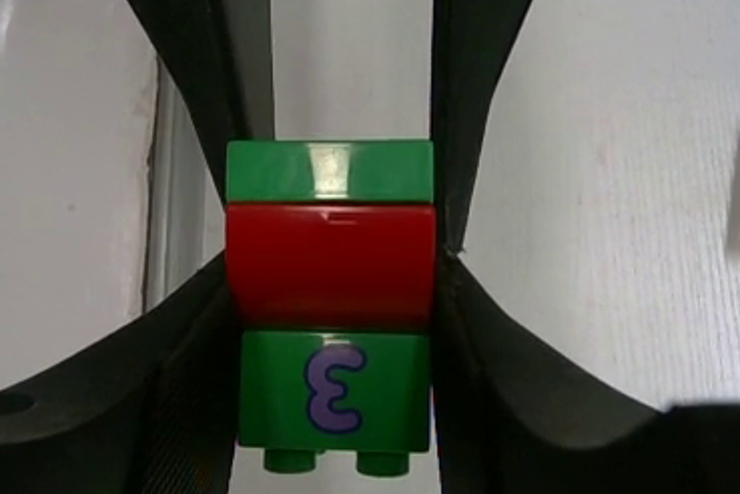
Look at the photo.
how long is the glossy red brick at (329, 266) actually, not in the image 32 mm
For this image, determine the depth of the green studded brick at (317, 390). 127 mm
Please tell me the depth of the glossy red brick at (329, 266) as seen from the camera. 122 mm
